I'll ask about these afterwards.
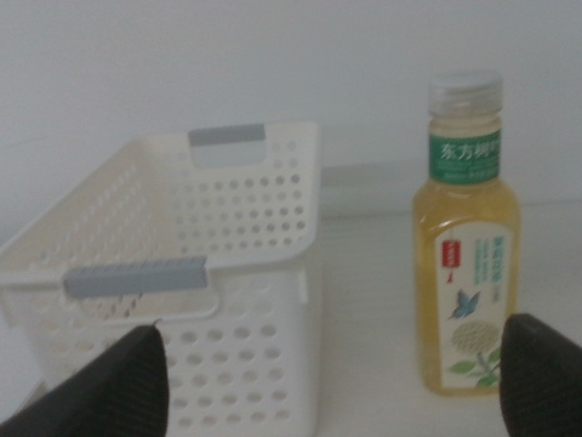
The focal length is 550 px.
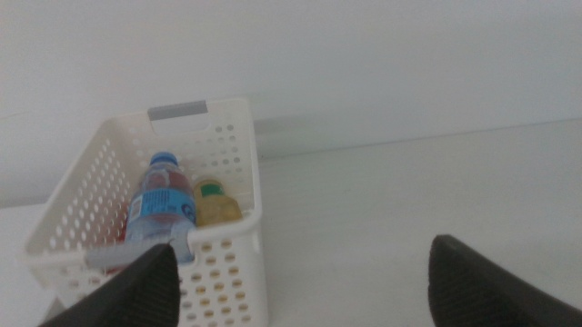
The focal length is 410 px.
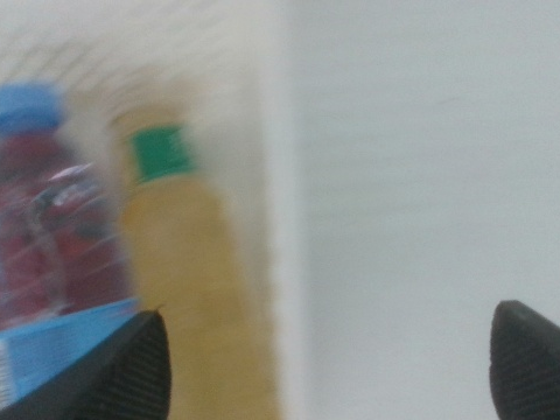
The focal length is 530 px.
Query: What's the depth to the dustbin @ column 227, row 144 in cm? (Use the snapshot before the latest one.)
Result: 53.2 cm
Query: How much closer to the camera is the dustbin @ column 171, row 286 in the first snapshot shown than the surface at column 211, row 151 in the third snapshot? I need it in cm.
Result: 6.3 cm
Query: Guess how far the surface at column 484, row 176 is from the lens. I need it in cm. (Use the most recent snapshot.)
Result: 33.8 cm
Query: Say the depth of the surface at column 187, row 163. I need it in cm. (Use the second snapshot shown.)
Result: 54.0 cm
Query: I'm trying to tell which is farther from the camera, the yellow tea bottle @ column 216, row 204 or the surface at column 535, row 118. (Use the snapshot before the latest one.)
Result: the surface at column 535, row 118
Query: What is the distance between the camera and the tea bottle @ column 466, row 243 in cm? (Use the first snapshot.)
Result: 30.3 cm
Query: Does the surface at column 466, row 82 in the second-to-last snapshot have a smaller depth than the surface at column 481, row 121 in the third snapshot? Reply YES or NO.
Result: NO
